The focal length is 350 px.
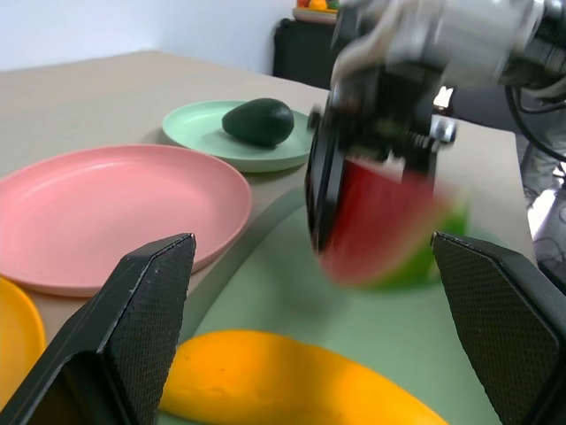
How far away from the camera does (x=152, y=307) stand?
71 mm

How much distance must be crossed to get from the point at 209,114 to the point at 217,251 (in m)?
0.298

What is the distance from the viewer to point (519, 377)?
64 millimetres

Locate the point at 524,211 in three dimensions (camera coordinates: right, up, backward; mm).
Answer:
(258, 4, -367)

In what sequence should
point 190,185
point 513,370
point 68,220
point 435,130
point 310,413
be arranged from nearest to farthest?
1. point 513,370
2. point 310,413
3. point 435,130
4. point 68,220
5. point 190,185

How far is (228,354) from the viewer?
0.153m

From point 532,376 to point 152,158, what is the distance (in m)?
0.353

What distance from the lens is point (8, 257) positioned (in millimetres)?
220

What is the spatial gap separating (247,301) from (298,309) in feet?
0.107

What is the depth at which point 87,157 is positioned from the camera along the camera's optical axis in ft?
1.092

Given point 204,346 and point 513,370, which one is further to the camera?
point 204,346

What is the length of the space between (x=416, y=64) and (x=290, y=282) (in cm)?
15.1

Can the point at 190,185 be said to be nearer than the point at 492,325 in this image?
No

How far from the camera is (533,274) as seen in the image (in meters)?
0.069

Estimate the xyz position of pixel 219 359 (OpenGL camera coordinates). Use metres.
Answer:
(-0.028, -0.063, -0.151)

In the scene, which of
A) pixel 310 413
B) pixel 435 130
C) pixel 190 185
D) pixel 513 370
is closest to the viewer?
pixel 513 370

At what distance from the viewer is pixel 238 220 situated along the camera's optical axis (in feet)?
0.897

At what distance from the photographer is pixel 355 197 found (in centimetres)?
17.1

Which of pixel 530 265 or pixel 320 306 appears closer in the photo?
pixel 530 265

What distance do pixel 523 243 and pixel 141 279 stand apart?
348mm

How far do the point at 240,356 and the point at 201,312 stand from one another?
65mm

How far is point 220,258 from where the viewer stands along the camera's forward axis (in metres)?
0.251

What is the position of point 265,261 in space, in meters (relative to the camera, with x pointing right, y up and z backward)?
(-0.013, -0.034, -0.252)
